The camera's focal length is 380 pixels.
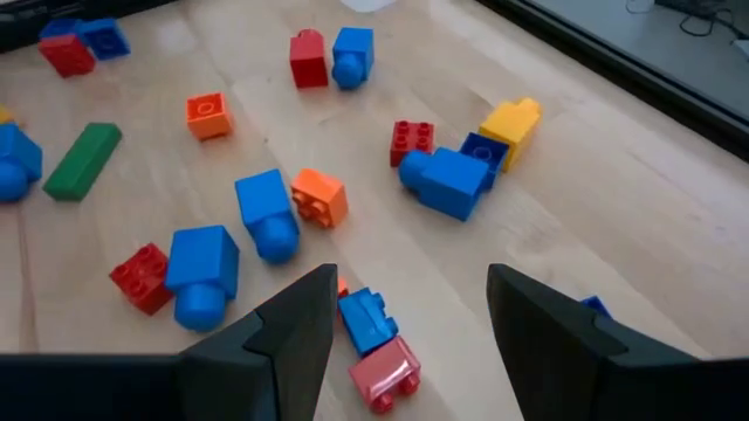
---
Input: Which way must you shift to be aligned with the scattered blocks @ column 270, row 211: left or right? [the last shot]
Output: left
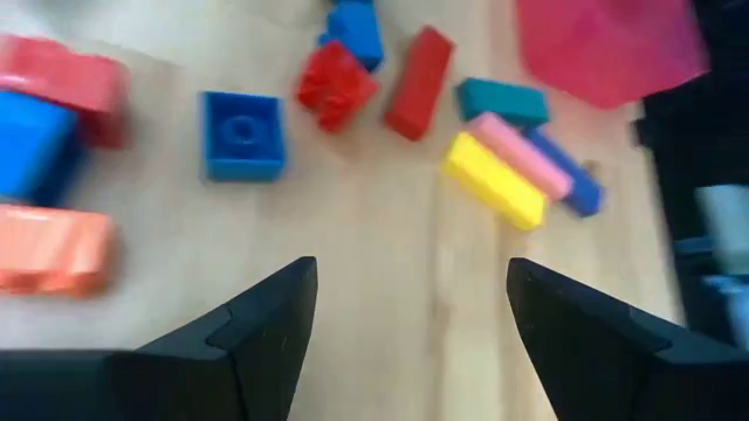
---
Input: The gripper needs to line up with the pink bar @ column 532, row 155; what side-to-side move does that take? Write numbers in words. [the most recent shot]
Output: right: nine centimetres
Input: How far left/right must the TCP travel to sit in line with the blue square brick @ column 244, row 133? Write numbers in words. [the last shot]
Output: left: seven centimetres
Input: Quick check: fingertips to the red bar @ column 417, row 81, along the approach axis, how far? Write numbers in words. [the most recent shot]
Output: fourteen centimetres
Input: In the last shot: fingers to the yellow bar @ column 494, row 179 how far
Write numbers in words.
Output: fourteen centimetres
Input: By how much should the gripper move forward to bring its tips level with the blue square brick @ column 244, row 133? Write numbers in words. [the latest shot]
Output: seven centimetres
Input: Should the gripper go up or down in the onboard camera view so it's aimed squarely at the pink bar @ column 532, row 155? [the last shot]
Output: up
